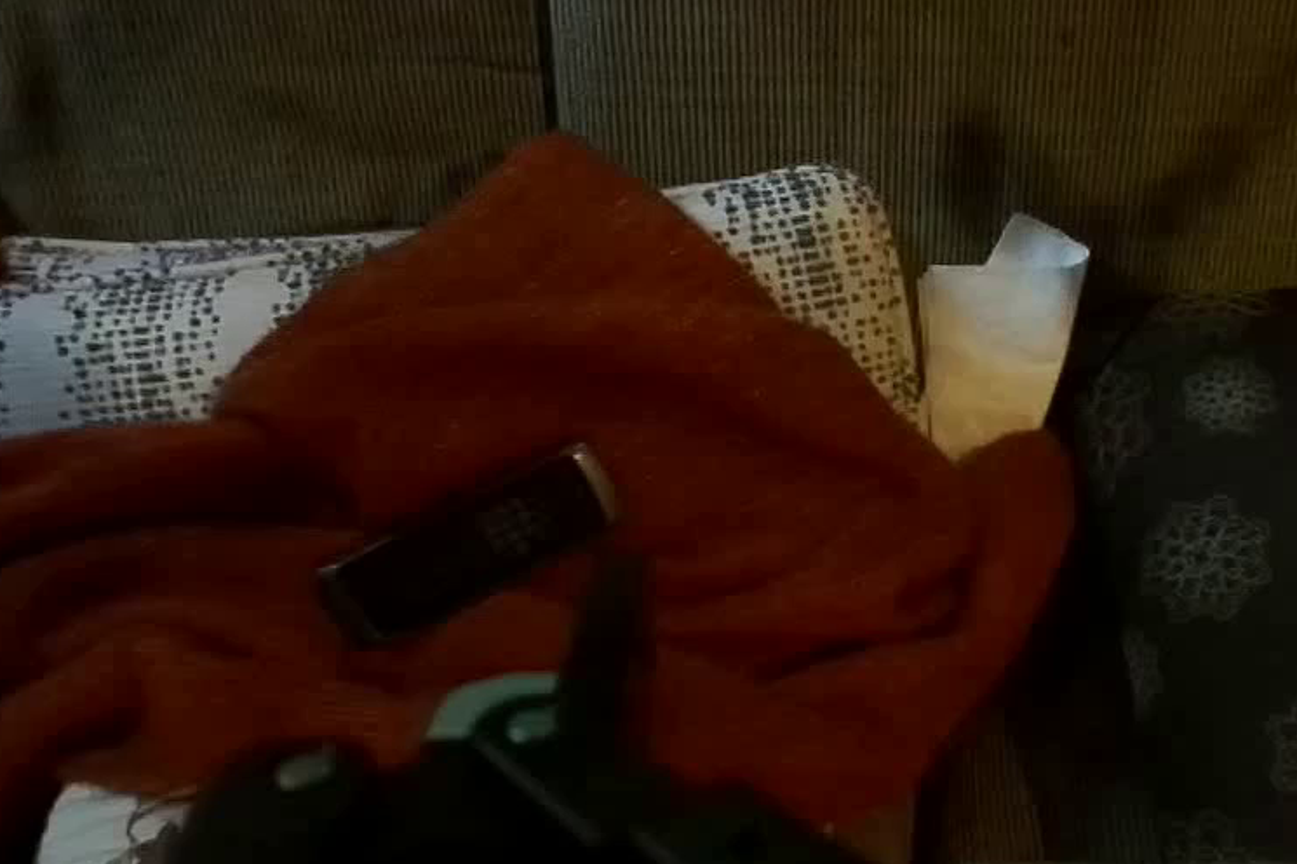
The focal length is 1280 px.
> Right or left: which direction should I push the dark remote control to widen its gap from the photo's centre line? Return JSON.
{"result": "left"}
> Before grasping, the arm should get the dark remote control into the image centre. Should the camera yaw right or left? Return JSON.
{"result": "left"}
